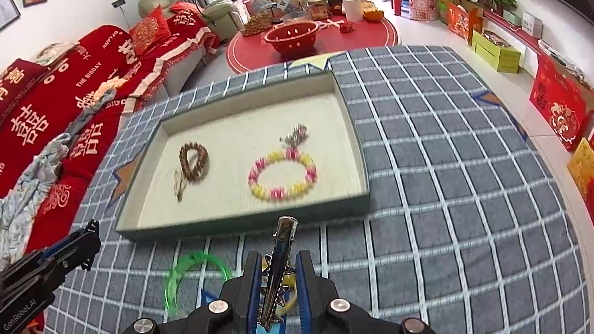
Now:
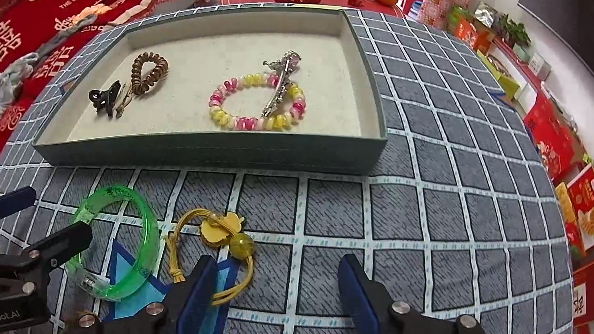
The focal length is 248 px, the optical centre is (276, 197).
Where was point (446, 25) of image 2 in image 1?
[438, 14]
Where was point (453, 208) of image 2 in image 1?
[437, 221]
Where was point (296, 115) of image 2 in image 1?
[310, 180]
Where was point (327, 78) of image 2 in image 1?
[330, 139]
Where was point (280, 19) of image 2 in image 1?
[283, 90]
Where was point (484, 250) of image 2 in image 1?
[468, 247]
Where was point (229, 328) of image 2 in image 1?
[288, 331]
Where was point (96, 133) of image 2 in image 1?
[167, 216]
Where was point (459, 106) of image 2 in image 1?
[441, 126]
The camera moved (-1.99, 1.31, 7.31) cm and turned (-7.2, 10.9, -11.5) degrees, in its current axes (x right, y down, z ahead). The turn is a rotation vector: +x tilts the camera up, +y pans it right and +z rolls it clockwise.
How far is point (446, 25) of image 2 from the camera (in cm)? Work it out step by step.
Match in image 1: (438, 14)
Lens distortion: too large to triangulate
Depth by eye ≈ 146.4 cm
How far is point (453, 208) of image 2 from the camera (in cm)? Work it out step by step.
Match in image 1: (437, 221)
Lens distortion: too large to triangulate
Depth by eye ≈ 13.6 cm
